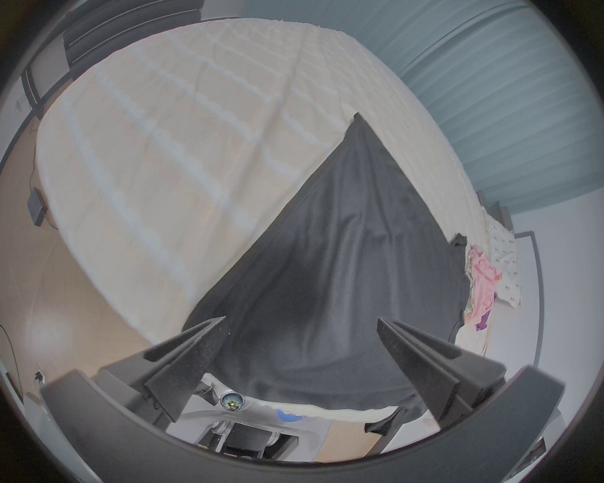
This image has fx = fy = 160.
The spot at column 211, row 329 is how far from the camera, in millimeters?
around 75mm
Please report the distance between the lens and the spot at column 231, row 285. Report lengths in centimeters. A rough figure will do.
around 13cm
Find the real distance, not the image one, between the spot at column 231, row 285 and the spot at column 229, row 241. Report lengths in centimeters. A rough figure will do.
around 4cm
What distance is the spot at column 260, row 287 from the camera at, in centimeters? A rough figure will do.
around 14cm
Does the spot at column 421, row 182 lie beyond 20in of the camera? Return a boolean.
false
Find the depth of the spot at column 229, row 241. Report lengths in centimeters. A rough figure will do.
around 14cm
